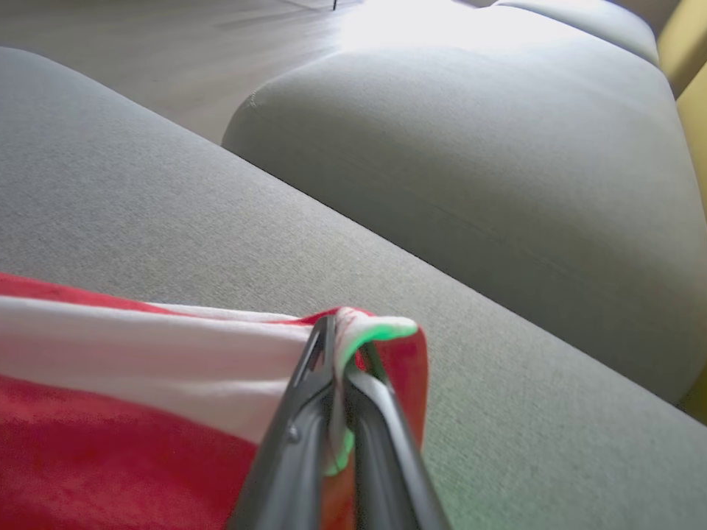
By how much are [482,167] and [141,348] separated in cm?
33.7

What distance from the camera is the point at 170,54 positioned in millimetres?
1255

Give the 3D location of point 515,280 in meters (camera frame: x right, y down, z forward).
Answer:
(0.143, 0.014, 0.330)

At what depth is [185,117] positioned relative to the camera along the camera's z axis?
1002 millimetres

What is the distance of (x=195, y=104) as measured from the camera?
1063 millimetres

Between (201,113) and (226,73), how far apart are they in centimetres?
30.3

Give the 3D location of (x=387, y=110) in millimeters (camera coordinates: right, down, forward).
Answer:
(38, -175, 414)

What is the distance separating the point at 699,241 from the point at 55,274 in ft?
1.798

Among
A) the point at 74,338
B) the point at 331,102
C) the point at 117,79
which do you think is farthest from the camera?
the point at 117,79

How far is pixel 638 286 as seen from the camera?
0.319m

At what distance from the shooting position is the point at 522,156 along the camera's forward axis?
1.311 ft

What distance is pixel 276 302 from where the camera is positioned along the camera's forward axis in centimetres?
18.6

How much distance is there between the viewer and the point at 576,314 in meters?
0.320

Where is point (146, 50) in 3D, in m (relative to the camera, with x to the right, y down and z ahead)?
(-0.747, -0.776, 1.253)

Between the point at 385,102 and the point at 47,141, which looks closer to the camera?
the point at 47,141

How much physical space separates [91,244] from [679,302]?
0.444m

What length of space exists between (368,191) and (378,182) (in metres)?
0.013

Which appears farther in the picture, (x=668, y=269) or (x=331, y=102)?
(x=331, y=102)

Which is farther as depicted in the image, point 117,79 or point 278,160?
point 117,79

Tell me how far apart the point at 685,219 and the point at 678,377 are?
0.193m

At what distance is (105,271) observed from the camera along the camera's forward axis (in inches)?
7.16

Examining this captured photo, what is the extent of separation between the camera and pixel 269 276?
0.644 feet

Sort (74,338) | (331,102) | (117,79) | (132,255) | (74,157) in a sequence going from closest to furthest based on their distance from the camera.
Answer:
(74,338) < (132,255) < (74,157) < (331,102) < (117,79)
